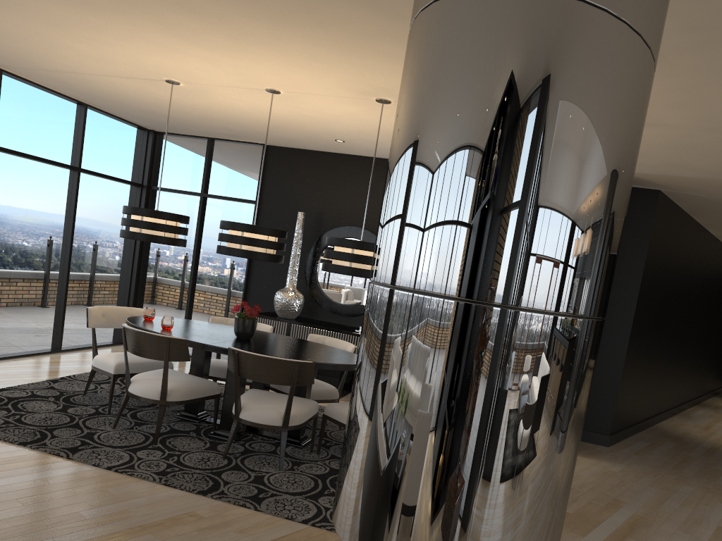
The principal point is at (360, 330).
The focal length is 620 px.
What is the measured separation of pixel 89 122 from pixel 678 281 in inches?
286

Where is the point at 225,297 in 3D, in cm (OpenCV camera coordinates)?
(-169, -40, 774)

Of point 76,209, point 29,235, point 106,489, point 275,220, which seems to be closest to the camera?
point 106,489

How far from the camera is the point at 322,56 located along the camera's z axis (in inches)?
151

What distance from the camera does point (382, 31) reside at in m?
3.27

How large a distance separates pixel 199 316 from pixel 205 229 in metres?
1.10

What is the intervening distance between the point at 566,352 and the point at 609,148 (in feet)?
1.41

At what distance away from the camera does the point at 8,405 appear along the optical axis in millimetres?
4788

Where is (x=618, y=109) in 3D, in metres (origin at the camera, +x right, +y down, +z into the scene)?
(0.53, -0.45, 1.28)

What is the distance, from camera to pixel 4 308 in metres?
6.20

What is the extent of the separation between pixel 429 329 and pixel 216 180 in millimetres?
6946

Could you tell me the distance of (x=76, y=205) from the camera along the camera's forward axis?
680 centimetres

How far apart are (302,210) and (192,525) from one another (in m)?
4.77

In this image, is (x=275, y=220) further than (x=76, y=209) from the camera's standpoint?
Yes

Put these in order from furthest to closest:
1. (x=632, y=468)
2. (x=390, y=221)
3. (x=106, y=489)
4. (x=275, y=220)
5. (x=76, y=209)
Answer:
(x=275, y=220) > (x=76, y=209) > (x=632, y=468) > (x=106, y=489) > (x=390, y=221)

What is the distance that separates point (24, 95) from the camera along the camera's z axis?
5.97 m

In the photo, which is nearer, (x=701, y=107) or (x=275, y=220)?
(x=701, y=107)

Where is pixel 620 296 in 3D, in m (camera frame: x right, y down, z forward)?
(2.72, -0.36, 6.53)

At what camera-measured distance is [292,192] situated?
742 cm

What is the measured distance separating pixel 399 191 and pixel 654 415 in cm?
810

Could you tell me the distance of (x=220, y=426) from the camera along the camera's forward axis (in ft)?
15.9

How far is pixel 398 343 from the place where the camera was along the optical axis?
4.26 ft
